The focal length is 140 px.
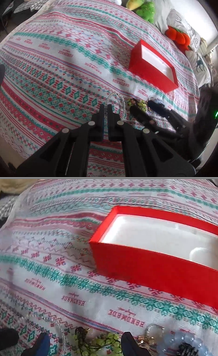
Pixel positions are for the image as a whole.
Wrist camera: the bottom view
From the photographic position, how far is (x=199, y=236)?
166 millimetres

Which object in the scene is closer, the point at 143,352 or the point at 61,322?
the point at 143,352

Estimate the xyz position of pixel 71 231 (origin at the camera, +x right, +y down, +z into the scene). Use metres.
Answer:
(-0.066, -0.068, 0.254)

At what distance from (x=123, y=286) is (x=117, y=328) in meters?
0.053

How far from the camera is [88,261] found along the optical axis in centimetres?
21.2

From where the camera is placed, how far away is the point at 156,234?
17.5 centimetres

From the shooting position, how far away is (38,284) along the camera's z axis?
19.0 centimetres

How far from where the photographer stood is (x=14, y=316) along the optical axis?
0.159 meters

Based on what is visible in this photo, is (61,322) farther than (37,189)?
No

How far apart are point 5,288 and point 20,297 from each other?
0.055 metres

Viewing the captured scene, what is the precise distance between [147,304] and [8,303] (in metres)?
0.195

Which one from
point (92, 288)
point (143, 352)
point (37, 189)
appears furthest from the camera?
point (37, 189)

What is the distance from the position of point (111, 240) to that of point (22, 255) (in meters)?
0.161

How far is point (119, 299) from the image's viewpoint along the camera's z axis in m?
0.156

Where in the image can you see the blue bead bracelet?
[205,354]

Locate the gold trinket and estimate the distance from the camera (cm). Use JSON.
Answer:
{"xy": [147, 340], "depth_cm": 12.8}

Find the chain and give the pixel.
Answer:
(48, 320)

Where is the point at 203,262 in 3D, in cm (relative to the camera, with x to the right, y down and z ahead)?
(11.1, -1.2, 14.3)

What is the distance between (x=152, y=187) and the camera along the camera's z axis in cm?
32.5

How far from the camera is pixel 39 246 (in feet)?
0.777
